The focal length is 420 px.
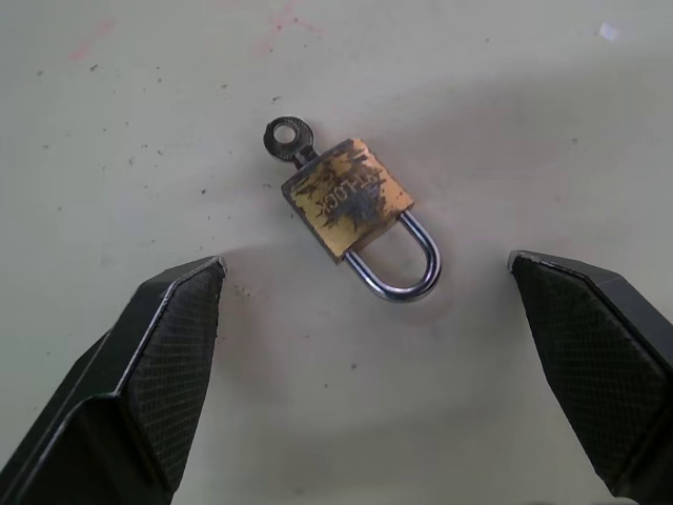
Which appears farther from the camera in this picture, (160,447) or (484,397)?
(484,397)

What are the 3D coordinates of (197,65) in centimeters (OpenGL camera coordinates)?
(-3.8, 5.3, -11.7)

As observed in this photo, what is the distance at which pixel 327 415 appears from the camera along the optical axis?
0.097 meters

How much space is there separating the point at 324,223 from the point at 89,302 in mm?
62

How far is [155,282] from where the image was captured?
0.075m

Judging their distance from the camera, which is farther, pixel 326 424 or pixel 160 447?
pixel 326 424

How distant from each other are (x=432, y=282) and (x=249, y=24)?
0.295 feet

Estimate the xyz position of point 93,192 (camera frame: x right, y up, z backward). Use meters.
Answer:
(-0.064, 0.016, -0.110)

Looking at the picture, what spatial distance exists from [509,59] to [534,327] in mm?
76

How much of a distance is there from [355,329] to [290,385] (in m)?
0.020

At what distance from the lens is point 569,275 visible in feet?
0.254

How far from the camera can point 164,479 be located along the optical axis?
0.065 m

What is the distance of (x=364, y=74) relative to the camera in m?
0.117

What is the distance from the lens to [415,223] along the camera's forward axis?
0.101 meters

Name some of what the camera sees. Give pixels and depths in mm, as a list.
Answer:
- brass padlock (352, 201): 98 mm
- silvery shackle (405, 268): 104 mm

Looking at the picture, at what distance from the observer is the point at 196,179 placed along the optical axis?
0.363 ft

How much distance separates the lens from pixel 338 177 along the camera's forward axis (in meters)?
0.099
